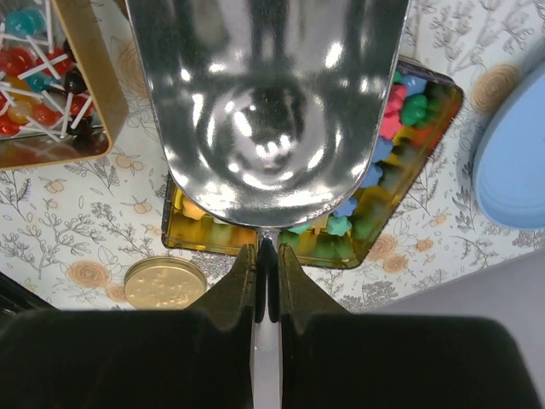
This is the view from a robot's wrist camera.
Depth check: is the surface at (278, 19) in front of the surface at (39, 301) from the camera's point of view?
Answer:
Yes.
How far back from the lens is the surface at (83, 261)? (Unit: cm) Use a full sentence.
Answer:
The scene depth at the surface at (83, 261) is 32.2 cm.
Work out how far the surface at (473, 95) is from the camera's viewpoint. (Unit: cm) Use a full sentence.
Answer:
Measured from the camera, the surface at (473, 95) is 26.9 cm away.
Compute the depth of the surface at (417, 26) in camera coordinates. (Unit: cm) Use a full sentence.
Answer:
The camera is separated from the surface at (417, 26) by 23.0 cm.
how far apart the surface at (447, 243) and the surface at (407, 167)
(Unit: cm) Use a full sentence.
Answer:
The distance of the surface at (447, 243) from the surface at (407, 167) is about 16.8 cm.
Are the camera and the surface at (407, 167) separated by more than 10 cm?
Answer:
Yes.
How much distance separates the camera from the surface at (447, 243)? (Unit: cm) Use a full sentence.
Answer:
The estimated depth of the surface at (447, 243) from the camera is 37.8 cm.
